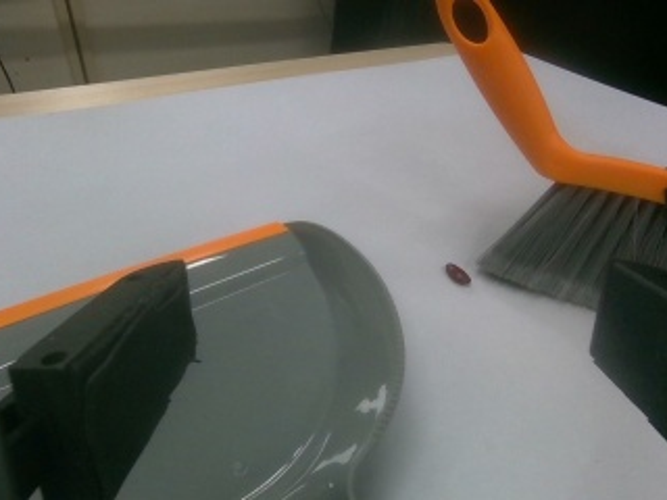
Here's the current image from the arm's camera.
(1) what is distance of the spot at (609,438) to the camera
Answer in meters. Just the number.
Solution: 0.182
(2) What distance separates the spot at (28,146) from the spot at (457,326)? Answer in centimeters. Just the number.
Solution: 29.5
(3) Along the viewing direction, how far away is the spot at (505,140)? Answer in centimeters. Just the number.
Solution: 40.0
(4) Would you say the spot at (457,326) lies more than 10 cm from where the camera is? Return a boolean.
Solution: True
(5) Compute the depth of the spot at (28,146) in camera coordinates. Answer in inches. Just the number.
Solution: 11.9
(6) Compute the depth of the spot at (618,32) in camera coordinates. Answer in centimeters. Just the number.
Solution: 78.8
